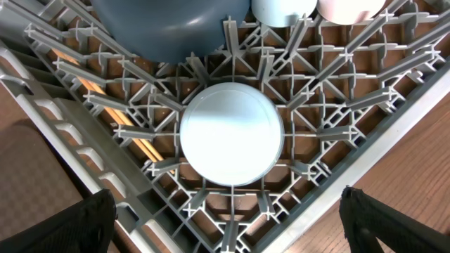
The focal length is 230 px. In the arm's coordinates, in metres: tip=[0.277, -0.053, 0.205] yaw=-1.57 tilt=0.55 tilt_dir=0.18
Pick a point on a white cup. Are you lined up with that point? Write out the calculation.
White cup: at (278, 13)
Spot straight below the gripper: (237, 176)
Error right in the image: about 0.045 m
Error up in the image: about 0.174 m
Image right, in the arm's axes = (cos(yaw), sin(yaw)) = (cos(-1.57), sin(-1.57)) = (0.001, -1.000)
Image up, in the arm's axes = (-sin(yaw), cos(yaw)) = (1.000, 0.001)
Move = error right * image right + error up * image up = 0.045 * (0.001, -1.000) + 0.174 * (1.000, 0.001) = (0.174, -0.045) m
Target = tip + move = (0.277, -0.053) + (0.174, -0.045) = (0.451, -0.098) m
Length of the move = sqrt(0.174^2 + (-0.045)^2) = 0.180 m
Lined up (within 0.02 m)? 0.180 >= 0.02, so no
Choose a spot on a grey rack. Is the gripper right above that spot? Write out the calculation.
Grey rack: at (44, 87)
Spot straight below the gripper: (237, 176)
Error right in the image: about -0.248 m
Error up in the image: about 0.103 m
Image right, in the arm's axes = (cos(yaw), sin(yaw)) = (cos(-1.57), sin(-1.57)) = (0.001, -1.000)
Image up, in the arm's axes = (-sin(yaw), cos(yaw)) = (1.000, 0.001)
Move = error right * image right + error up * image up = -0.248 * (0.001, -1.000) + 0.103 * (1.000, 0.001) = (0.103, 0.248) m
Target = tip + move = (0.277, -0.053) + (0.103, 0.248) = (0.380, 0.195) m
Length of the move = sqrt(0.103^2 + 0.248^2) = 0.269 m
Lined up (within 0.02 m)? 0.269 >= 0.02, so no
